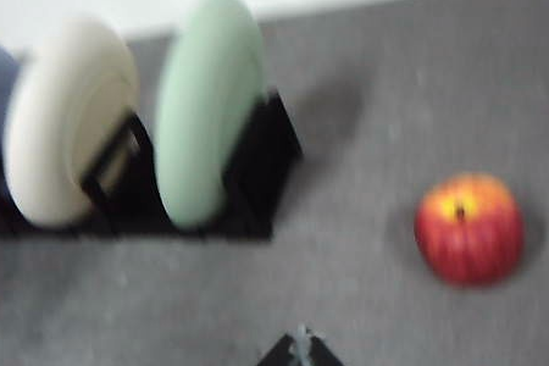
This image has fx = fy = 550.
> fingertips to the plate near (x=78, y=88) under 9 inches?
No
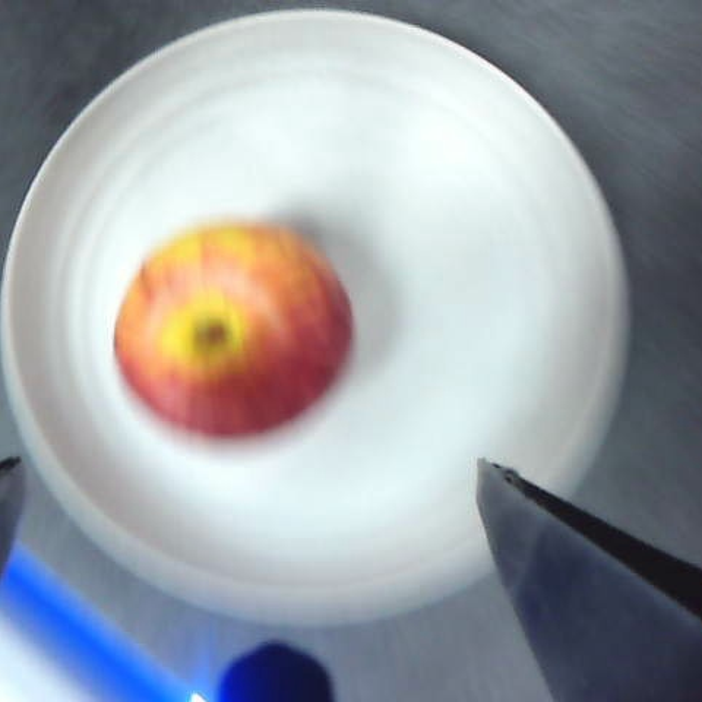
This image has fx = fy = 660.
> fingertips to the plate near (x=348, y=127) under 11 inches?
Yes
